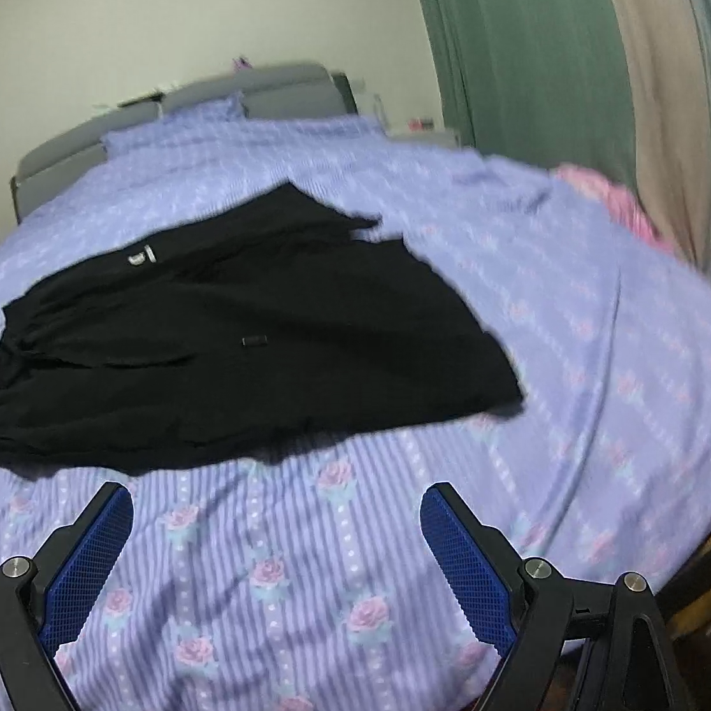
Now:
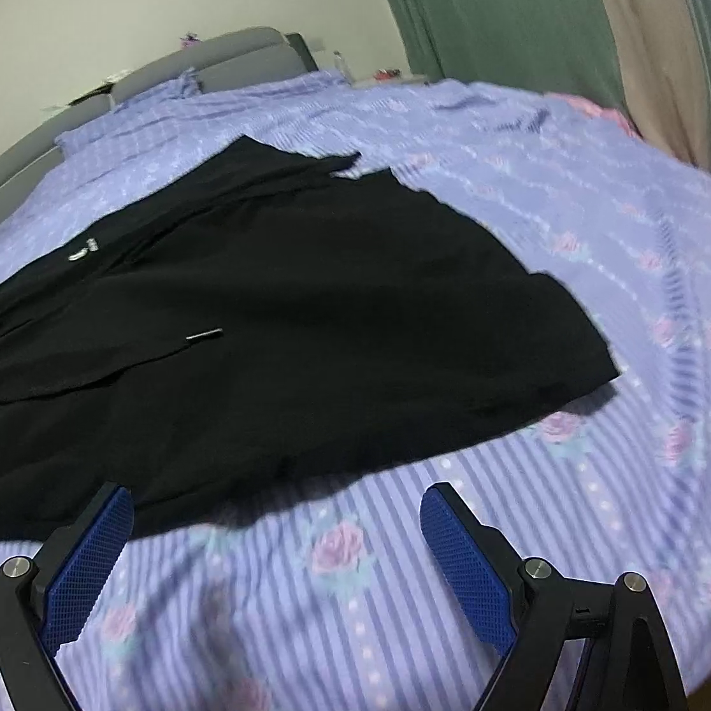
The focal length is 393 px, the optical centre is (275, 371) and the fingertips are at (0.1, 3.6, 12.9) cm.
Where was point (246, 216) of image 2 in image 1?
[286, 256]
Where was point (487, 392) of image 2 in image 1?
[436, 397]
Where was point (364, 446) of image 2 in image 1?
[356, 419]
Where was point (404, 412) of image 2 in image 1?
[383, 402]
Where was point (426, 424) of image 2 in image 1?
[396, 411]
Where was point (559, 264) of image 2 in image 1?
[507, 325]
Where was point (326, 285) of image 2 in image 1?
[342, 319]
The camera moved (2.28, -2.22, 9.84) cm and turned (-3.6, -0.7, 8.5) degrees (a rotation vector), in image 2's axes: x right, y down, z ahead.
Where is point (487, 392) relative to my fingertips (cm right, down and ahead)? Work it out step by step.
Same point in image 1: (436, 397)
Lens distortion: too large to triangulate
Estimated depth ≈ 14.0 cm
Right of the camera ≈ 8.4 cm
Down from the camera ≈ 0.8 cm
From the fingertips = (right, down, depth) - fingertips = (8.4, 0.8, 14.0) - (0.1, 3.6, 12.9) = (8.3, -2.8, 1.1) cm
Would the fingertips close on that exact spot? no
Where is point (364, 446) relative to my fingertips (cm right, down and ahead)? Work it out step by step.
Same point in image 1: (356, 419)
Lens distortion: small
With the camera's turn undone = (356, 419) rotated by (3.6, 0.7, -8.5) degrees = (365, 381)
Parallax in y = 381 - 446 = -65 px
Pixels from centre = 381 - 371 = 10 px
Depth = (focal length · move down - pixels from centre · move ahead) / parallax = (393 · (-2.22) - 10 · 9.84) / (-65) = (-872.46 - 98.4) / (-65) = -970.86 / (-65) = 14.9 cm
Right of the camera = (x - centre x) · depth / focal length = (364 - 275) · 14.9 / 393 = 3.4 cm
Down from the camera = (y - centre y) · depth / focal length = (446 - 371) · 14.9 / 393 = 2.8 cm
From the fingertips = (right, down, depth) - fingertips = (3.4, 2.8, 14.9) - (0.1, 3.6, 12.9) = (3.3, -0.8, 2.0) cm
Would the fingertips close on that exact spot? no
